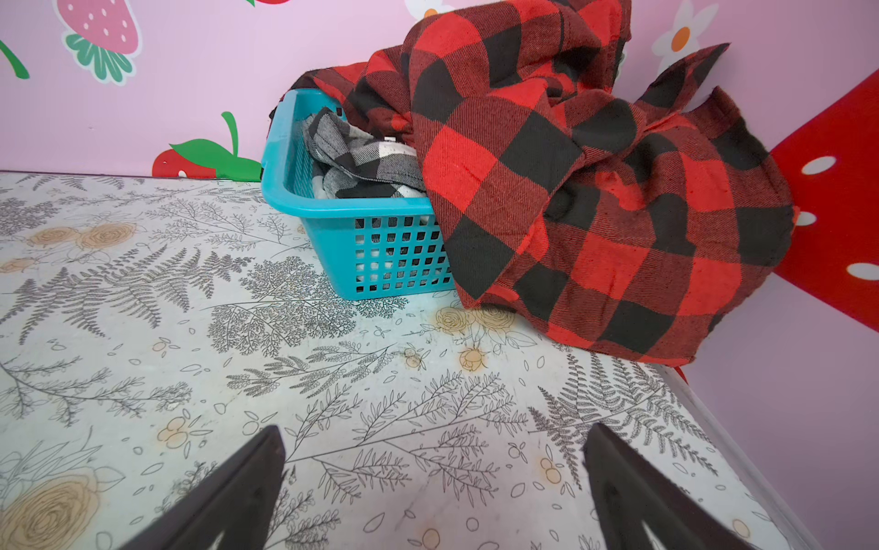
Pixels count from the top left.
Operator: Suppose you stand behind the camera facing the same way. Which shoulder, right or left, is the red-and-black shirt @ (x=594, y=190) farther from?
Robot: left
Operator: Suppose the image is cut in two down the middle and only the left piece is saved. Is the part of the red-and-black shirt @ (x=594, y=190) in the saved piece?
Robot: no
